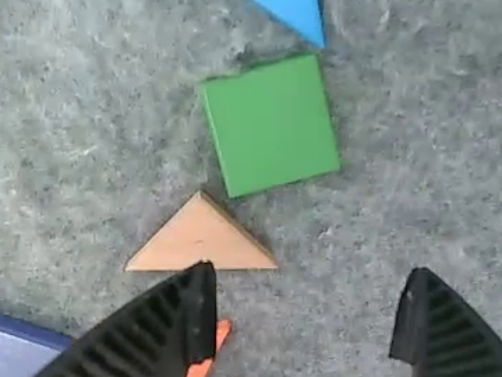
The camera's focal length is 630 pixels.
[request] To pick up the green square, how wide is it across? I need it in centimeters. Leave out the unit.
[reply] 3.5
[request] In this picture, how far from the camera is the green square? I need it in centimeters. Leave out the unit.
[reply] 19.2
[request] How far back from the lens is the tan triangle? I need it in centimeters. Leave out the unit.
[reply] 20.3
[request] what is distance between the tan triangle seen at (204, 240) and the green square seen at (269, 124)
I need it in centimeters. Leave out the unit.
[reply] 4.3
